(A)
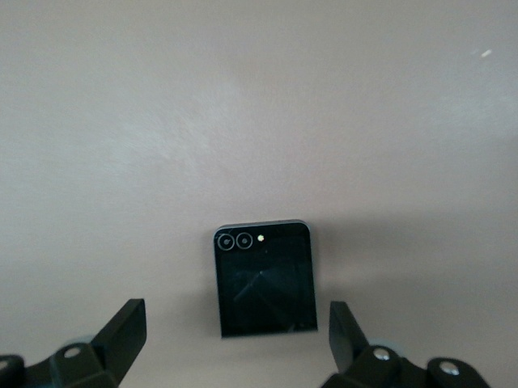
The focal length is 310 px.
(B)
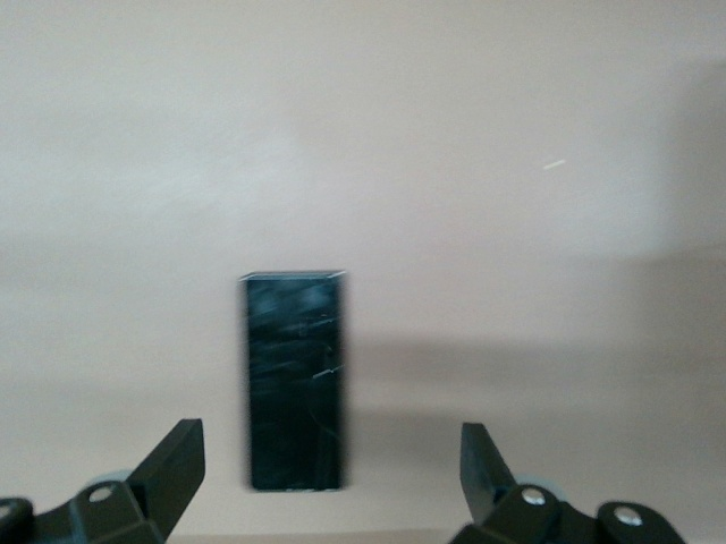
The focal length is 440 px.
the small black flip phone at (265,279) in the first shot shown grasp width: 7.0 cm
